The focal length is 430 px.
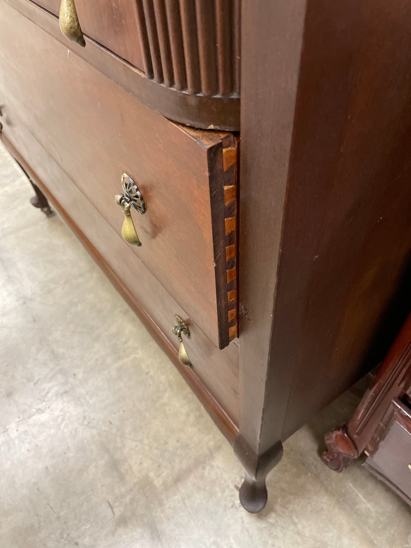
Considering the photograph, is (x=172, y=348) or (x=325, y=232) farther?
(x=172, y=348)

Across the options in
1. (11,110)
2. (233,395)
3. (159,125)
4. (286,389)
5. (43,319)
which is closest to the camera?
(159,125)

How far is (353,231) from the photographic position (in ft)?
1.24

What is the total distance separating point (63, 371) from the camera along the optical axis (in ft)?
3.64

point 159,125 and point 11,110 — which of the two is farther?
point 11,110

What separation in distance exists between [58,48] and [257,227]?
29 centimetres

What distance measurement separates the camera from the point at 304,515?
843mm

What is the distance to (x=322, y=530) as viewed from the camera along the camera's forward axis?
822 millimetres

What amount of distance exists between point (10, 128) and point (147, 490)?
856mm

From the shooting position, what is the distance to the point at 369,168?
0.32 meters

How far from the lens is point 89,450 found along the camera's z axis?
0.97 m

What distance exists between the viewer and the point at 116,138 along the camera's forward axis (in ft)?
1.33

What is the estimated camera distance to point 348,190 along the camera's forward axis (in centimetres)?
32

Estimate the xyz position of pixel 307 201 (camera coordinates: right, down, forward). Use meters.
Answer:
(0.07, -0.05, 0.30)

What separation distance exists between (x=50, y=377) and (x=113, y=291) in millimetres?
301

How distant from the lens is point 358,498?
2.80 ft

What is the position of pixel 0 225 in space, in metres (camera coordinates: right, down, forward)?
(-0.72, -0.17, 1.50)

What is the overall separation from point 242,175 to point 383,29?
0.38 feet

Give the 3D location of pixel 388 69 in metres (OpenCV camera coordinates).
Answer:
(0.11, -0.12, 0.26)

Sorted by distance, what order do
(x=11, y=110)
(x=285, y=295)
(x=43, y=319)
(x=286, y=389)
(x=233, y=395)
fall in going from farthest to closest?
(x=43, y=319)
(x=11, y=110)
(x=233, y=395)
(x=286, y=389)
(x=285, y=295)

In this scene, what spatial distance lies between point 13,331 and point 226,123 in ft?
3.61

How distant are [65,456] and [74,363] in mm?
235

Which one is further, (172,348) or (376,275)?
(172,348)
